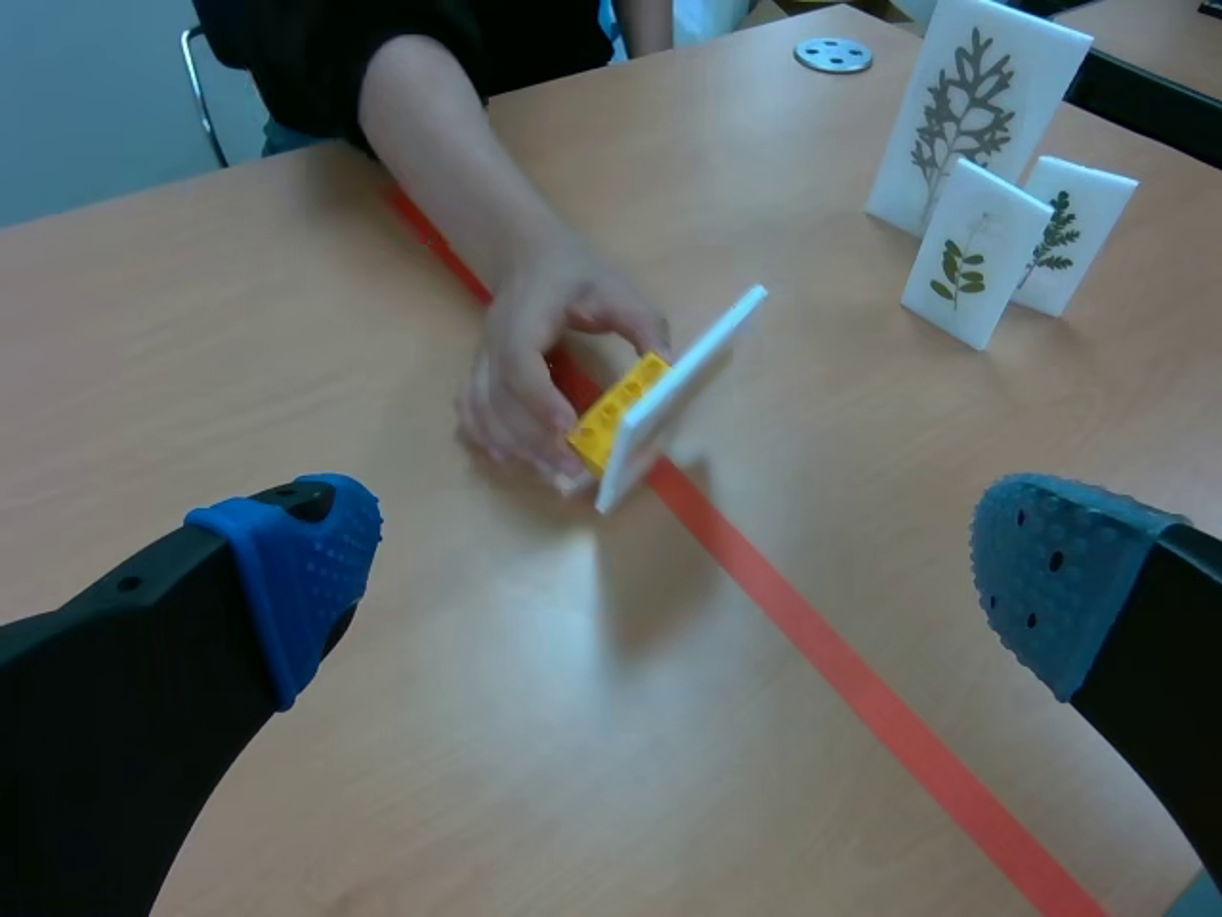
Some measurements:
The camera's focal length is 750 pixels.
If the white card seen at (986, 228) and the small yellow brick seen at (592, 438) exchange spots in this image, where does the small yellow brick seen at (592, 438) sit relative to the white card seen at (986, 228), left or right?
Right

If you nudge a selection box from the small yellow brick seen at (592, 438) to the white card seen at (986, 228) on this image using arrow keys, do you press right or left?
Right

